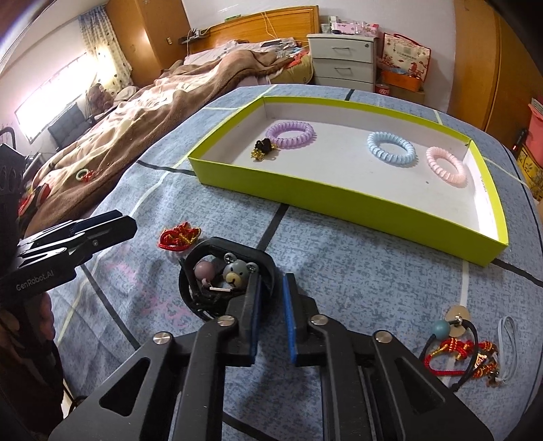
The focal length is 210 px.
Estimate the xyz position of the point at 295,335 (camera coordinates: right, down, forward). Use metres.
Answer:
(0.010, 0.040, 0.070)

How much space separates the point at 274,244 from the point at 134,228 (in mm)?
108

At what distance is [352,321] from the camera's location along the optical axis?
10.5cm

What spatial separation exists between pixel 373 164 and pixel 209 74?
117.1 cm

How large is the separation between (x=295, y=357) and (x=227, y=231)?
11.2cm

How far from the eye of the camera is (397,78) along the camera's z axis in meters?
0.925

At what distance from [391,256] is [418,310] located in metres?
0.041

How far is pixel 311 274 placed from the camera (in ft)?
0.415

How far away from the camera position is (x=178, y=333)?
0.115m

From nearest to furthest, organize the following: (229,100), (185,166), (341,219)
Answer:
(341,219) < (185,166) < (229,100)

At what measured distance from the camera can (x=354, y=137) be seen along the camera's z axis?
20.1 centimetres

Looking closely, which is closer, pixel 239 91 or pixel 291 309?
pixel 291 309

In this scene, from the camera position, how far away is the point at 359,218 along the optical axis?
0.132 metres

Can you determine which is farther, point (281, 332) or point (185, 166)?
point (185, 166)

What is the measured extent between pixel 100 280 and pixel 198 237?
4.73 inches

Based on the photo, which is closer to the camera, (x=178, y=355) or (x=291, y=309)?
(x=178, y=355)

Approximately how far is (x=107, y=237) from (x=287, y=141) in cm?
18.4

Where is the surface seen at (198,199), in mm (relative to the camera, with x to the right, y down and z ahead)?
(-67, -27, 187)

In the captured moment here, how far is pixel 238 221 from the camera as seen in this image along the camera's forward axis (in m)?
0.162

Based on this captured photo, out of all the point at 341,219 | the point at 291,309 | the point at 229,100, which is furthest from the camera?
the point at 229,100

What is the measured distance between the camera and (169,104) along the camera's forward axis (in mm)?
651

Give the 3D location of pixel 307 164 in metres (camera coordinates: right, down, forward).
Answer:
(0.034, -0.059, 0.185)

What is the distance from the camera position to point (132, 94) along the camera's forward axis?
62.23 inches
